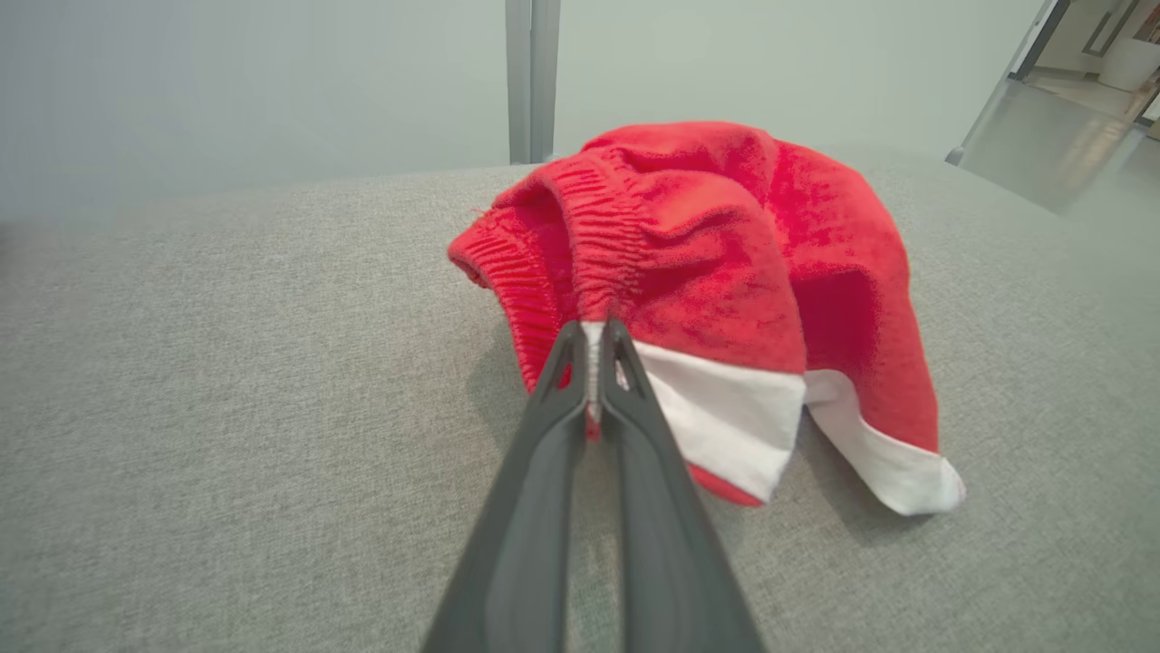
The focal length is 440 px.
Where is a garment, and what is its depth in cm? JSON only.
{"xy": [654, 211], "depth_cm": 11.9}
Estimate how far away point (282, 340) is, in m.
0.193
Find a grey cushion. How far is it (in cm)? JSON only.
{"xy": [264, 393], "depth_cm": 17.3}
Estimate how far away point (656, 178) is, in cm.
12.4
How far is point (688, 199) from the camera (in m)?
0.119
